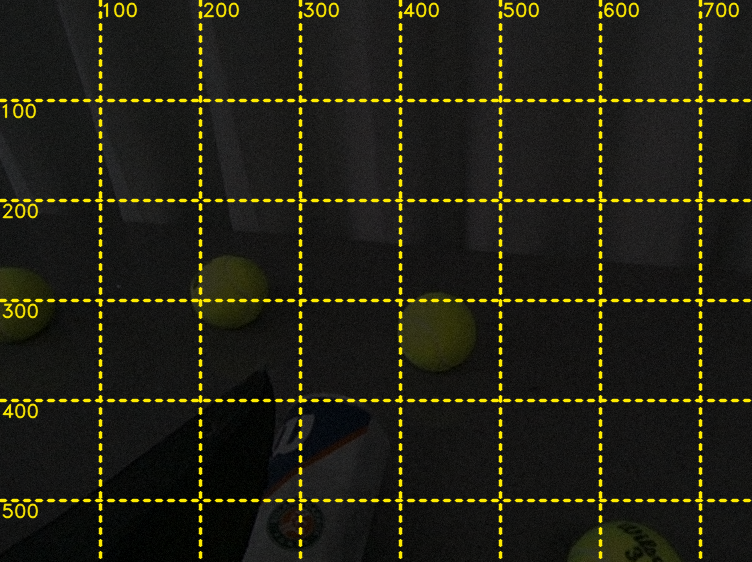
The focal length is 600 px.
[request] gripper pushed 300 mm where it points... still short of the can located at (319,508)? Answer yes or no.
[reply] no
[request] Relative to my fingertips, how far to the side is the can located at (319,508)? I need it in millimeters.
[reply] 88 mm left
